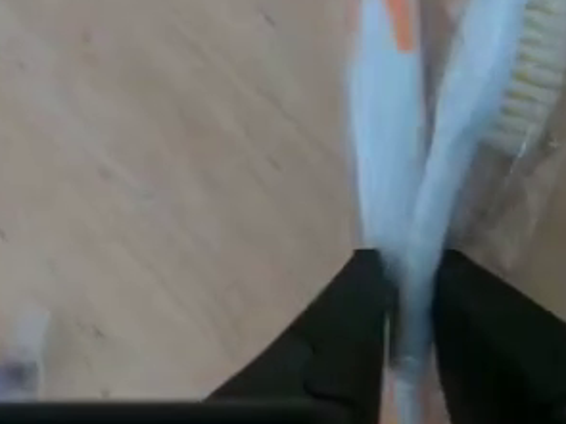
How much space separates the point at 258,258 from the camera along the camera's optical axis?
4.62 inches

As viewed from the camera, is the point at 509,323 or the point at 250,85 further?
the point at 250,85

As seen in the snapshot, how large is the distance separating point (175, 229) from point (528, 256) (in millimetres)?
66

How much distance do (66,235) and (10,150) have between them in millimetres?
22

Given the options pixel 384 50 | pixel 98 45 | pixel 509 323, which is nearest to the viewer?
pixel 509 323

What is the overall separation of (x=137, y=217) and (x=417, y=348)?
61 mm

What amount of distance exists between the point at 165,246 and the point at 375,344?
6.2 cm

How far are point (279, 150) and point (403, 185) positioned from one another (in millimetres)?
24

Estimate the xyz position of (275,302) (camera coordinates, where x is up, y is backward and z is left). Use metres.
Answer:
(-0.017, -0.117, 0.001)

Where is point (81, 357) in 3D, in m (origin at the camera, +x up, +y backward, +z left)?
(-0.030, -0.137, 0.042)

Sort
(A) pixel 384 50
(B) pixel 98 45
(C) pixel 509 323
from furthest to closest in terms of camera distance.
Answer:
(B) pixel 98 45, (A) pixel 384 50, (C) pixel 509 323

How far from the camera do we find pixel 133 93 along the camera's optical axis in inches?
4.84

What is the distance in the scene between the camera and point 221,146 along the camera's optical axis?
0.117m

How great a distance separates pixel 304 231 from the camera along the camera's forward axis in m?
0.110

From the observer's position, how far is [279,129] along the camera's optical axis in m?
0.110

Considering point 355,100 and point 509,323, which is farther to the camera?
point 355,100

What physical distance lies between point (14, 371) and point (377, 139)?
0.098 m

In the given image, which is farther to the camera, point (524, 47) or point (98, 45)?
point (98, 45)

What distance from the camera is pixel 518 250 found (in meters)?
0.095

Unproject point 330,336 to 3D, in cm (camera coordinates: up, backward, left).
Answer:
(-1.4, -7.2, -0.6)

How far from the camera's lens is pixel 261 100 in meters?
0.112

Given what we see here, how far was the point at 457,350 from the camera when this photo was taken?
8.6 cm

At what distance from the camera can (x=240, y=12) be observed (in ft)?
0.366
